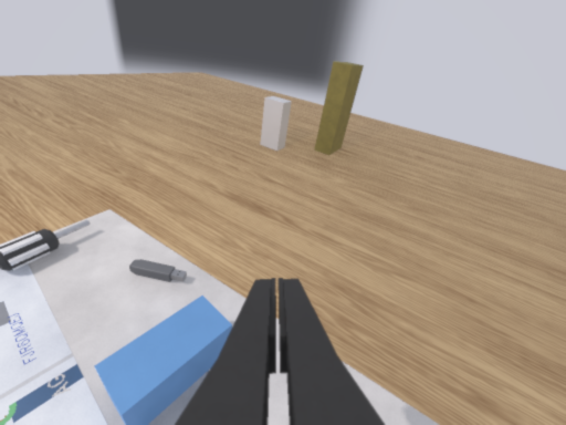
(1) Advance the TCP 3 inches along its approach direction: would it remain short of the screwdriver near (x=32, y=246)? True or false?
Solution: True
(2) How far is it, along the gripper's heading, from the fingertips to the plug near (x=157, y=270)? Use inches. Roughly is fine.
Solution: 5
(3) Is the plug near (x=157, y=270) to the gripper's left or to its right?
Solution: left
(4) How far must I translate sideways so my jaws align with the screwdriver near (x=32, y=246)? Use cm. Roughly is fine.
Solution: left: 22
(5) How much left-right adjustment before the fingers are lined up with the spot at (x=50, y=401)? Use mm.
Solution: left: 141
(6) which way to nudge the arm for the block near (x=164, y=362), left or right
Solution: left
